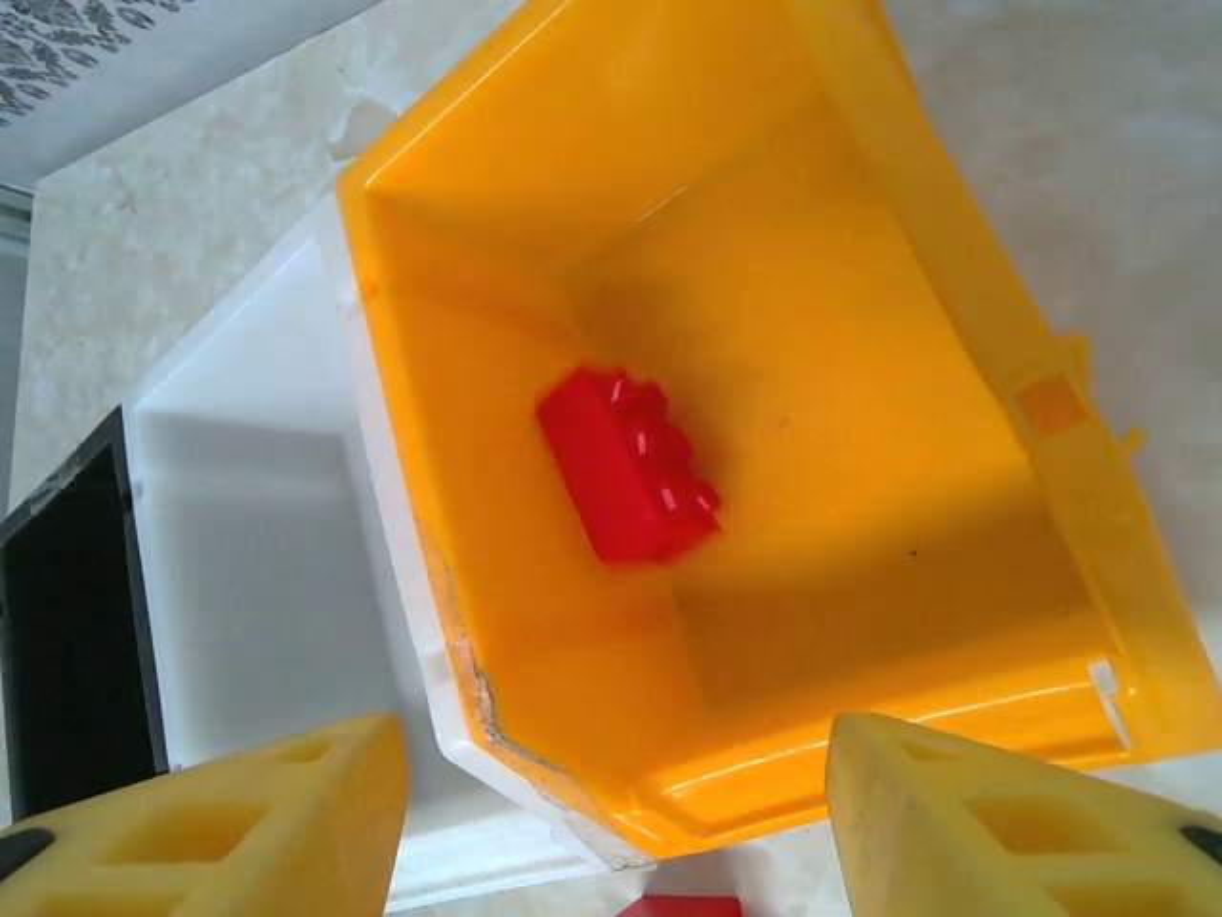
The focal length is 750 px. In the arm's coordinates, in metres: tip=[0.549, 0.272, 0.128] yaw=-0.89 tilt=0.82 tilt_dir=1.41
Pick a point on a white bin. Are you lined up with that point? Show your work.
White bin: at (247, 553)
Where the gripper would land if lowered straight down: (873, 657)
Offset right in the image ≈ -0.188 m
Offset up in the image ≈ 0.027 m
Image right, in the arm's axes = (cos(yaw), sin(yaw)) = (cos(-0.89), sin(-0.89)) = (0.629, -0.777)
Image up, in the arm's axes = (-sin(yaw), cos(yaw)) = (0.777, 0.629)
Move = offset right × image right + offset up × image up = -0.188 × (0.629, -0.777) + 0.027 × (0.777, 0.629) = (-0.097, 0.163) m
Target = tip + move = (0.549, 0.272) + (-0.097, 0.163) = (0.452, 0.435) m
Length of the move = √((-0.097)² + 0.163²) = 0.190 m
Lined up (within 0.02 m)? 0.190 ≥ 0.02, so no
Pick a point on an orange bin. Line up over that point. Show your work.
Orange bin: at (839, 384)
Where the gripper would land if lowered straight down: (873, 657)
Offset right in the image ≈ -0.004 m
Offset up in the image ≈ 0.068 m
Image right, in the arm's axes = (cos(yaw), sin(yaw)) = (cos(-0.89), sin(-0.89)) = (0.629, -0.777)
Image up, in the arm's axes = (-sin(yaw), cos(yaw)) = (0.777, 0.629)
Move = offset right × image right + offset up × image up = -0.004 × (0.629, -0.777) + 0.068 × (0.777, 0.629) = (0.050, 0.046) m
Target = tip + move = (0.549, 0.272) + (0.050, 0.046) = (0.599, 0.318) m
Length of the move = √(0.050² + 0.046²) = 0.068 m
Lined up before the move (within 0.02 m)? 0.068 ≥ 0.02, so no
